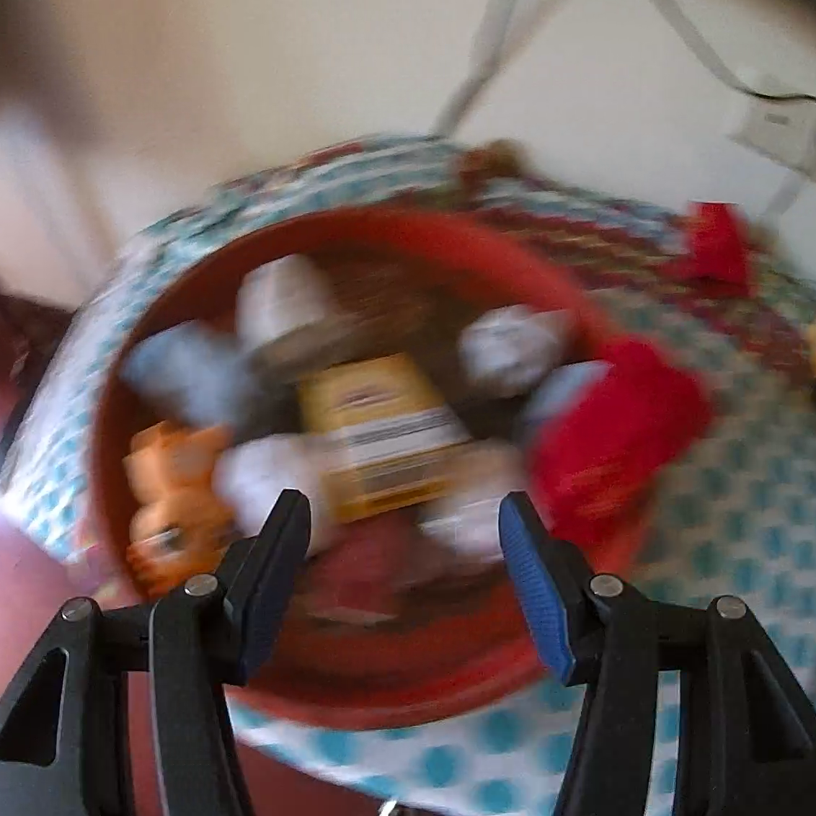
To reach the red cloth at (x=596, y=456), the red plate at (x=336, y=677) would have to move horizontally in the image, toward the right.
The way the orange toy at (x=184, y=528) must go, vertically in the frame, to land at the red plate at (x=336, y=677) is down.
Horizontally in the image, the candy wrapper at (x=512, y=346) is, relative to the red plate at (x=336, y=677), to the right.
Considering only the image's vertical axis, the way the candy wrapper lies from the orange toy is up.
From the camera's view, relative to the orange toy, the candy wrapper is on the right.
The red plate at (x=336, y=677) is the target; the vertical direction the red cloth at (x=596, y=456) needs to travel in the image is down.
